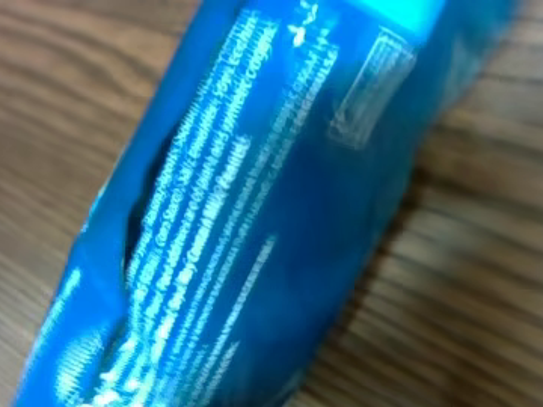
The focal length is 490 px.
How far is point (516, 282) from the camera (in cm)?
9.3
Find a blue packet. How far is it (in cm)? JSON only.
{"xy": [243, 208], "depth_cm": 7.6}
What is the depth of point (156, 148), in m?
0.078
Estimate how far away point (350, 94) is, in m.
0.074
